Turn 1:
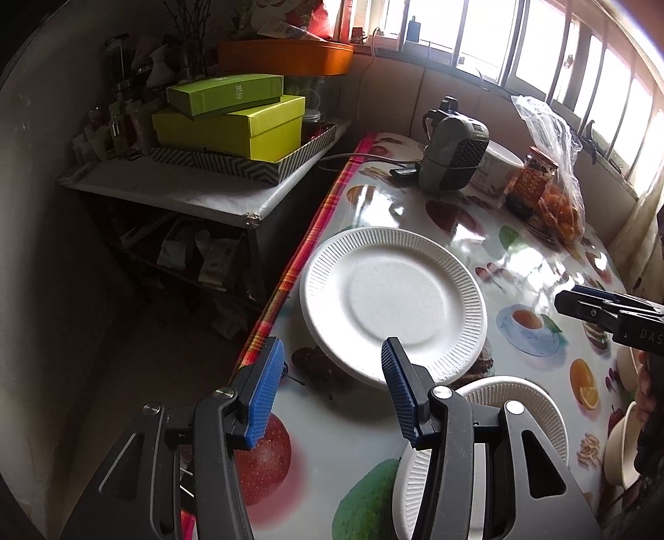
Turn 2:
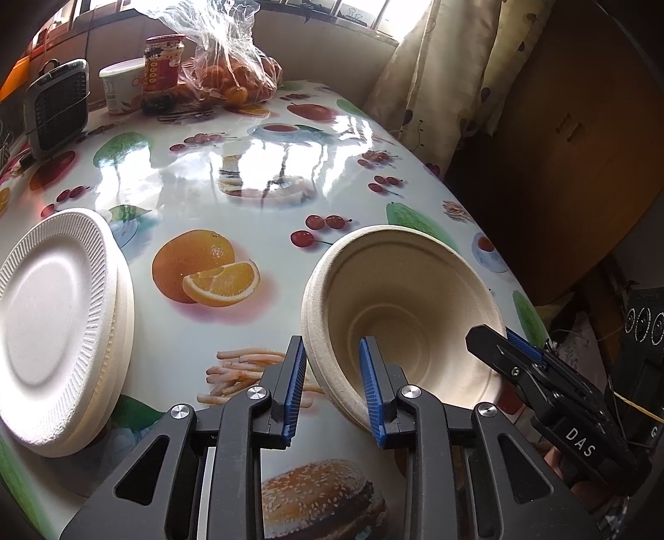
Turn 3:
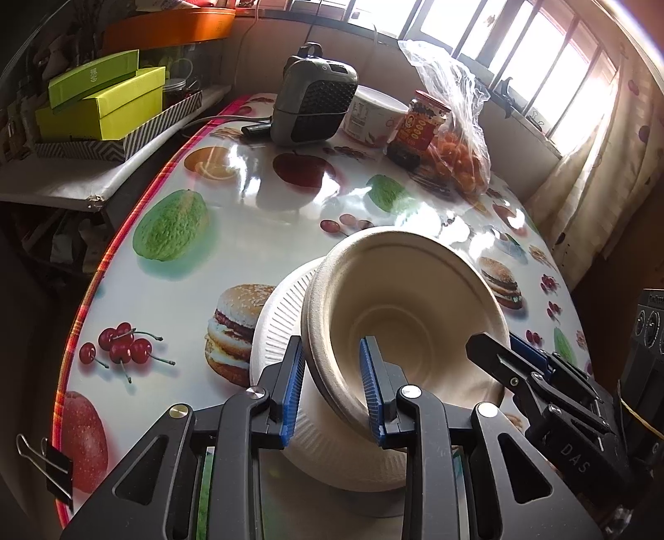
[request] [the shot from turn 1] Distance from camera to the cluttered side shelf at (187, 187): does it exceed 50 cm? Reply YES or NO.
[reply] NO
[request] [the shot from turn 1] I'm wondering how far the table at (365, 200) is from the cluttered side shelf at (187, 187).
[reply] 27.3 cm
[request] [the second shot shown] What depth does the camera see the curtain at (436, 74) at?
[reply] 40.5 cm
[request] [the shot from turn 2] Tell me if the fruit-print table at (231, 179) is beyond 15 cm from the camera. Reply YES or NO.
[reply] YES
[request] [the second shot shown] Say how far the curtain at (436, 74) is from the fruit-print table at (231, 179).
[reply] 53.3 cm
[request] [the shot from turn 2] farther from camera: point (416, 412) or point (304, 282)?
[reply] point (304, 282)
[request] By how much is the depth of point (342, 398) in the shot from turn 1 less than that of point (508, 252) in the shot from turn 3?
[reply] 18.4 cm
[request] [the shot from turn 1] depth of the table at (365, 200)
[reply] 32.6 cm
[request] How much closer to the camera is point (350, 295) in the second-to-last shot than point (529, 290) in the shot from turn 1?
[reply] 10.4 cm
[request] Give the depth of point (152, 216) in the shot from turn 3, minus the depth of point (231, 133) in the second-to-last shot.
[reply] -8.1 cm
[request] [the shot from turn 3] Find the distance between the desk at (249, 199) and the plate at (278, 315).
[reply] 13.9 cm
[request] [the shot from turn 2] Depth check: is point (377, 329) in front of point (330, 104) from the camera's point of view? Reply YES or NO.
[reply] YES
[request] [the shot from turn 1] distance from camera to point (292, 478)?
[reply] 13.4 cm
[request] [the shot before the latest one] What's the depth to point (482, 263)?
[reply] 28.0 cm
